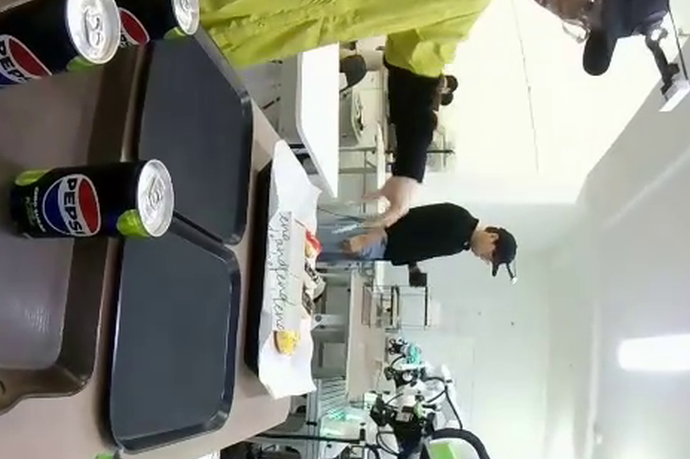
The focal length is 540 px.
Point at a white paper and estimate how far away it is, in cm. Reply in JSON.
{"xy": [284, 375], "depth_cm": 96.9}
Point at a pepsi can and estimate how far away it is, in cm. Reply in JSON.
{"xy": [158, 9], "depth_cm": 34.9}
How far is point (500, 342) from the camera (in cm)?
466.7
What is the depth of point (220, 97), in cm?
74.3
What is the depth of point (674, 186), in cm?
226.6
